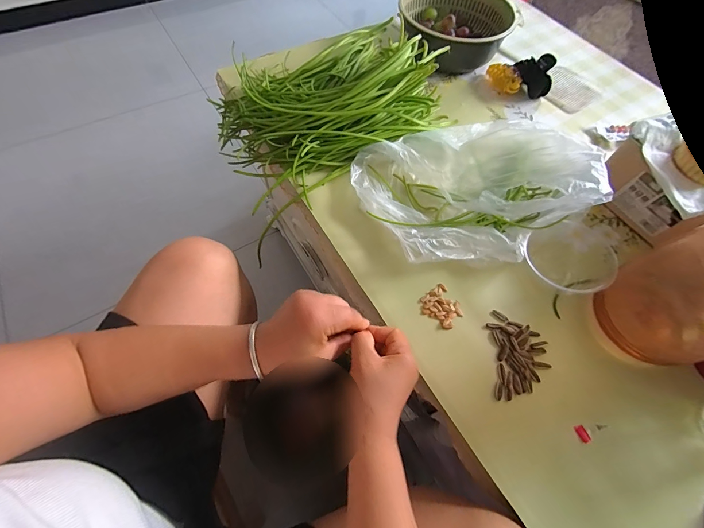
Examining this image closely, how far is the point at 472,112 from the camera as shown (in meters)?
0.609

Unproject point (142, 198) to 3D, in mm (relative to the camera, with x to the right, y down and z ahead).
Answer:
(-817, -254, 1260)

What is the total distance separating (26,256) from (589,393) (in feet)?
5.271

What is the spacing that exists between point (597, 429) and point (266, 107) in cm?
58.2

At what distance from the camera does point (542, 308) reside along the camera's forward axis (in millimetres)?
418

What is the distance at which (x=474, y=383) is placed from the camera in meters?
0.371

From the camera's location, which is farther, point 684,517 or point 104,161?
point 104,161

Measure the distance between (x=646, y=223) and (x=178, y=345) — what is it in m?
0.644

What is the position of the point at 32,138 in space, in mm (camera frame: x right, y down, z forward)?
(-1126, -442, 1138)

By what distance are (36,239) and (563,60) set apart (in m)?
1.678

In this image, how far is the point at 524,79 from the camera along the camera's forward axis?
63.2 cm

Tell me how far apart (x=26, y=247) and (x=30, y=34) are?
1044mm

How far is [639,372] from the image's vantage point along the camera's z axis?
1.272ft

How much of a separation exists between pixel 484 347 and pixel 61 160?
1523mm

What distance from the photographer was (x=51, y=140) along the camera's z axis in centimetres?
115.3

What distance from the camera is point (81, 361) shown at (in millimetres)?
312

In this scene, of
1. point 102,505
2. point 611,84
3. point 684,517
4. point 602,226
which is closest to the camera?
point 102,505

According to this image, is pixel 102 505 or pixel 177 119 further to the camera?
pixel 177 119

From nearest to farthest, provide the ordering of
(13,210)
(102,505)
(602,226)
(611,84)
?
1. (102,505)
2. (602,226)
3. (611,84)
4. (13,210)

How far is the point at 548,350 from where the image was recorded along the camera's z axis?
0.396m

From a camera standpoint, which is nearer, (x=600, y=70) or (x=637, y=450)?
(x=637, y=450)

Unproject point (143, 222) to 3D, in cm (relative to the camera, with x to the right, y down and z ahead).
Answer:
(-81.1, -15.9, 125.4)

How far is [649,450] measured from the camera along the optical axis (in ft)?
1.146
